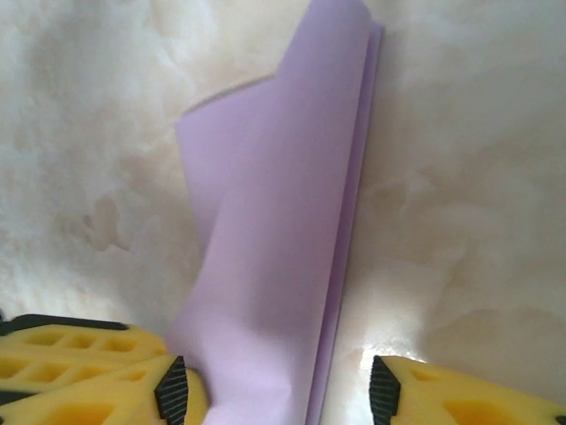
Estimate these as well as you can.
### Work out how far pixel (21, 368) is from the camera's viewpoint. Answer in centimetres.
Looks like 11 centimetres.

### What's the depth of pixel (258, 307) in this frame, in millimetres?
Close to 113 millimetres.

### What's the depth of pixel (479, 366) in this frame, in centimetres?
9 centimetres from the camera.

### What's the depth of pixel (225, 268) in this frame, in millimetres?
Around 118 millimetres.

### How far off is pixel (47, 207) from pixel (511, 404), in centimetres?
~26 centimetres

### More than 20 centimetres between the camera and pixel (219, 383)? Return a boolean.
False

